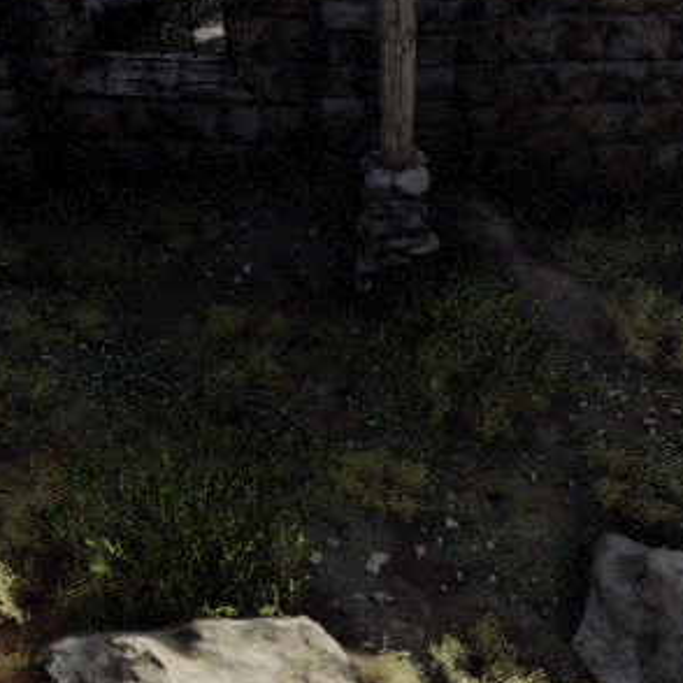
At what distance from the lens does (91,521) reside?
4.68 metres

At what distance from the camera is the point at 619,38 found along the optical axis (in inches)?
319

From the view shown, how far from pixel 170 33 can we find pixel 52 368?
7.71 metres

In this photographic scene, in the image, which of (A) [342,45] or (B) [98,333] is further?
(A) [342,45]

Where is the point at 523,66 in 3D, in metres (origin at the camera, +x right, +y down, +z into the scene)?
(1.95, -2.95, 8.26)

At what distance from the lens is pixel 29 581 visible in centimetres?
423

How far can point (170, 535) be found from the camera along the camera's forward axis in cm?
440

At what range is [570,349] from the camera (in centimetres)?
697

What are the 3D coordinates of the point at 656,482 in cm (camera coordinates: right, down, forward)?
(248, 112, 595)

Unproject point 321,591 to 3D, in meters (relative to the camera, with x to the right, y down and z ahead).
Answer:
(-0.13, 1.61, 4.71)

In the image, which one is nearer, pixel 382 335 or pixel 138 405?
pixel 138 405

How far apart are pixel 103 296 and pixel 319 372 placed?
2.10 metres

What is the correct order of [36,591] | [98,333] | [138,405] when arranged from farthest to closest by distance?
1. [98,333]
2. [138,405]
3. [36,591]

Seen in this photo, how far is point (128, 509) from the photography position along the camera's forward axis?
4.22 meters

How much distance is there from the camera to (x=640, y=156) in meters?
8.97

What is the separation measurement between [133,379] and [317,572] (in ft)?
8.24

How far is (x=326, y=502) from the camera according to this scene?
5.46m

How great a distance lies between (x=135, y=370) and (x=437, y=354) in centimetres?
269

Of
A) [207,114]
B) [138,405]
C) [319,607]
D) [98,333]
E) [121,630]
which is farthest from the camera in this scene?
[207,114]

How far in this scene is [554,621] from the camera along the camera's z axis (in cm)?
506

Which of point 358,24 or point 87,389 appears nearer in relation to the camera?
point 87,389

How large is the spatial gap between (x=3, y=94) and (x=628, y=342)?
682 centimetres

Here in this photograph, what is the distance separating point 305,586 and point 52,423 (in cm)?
223
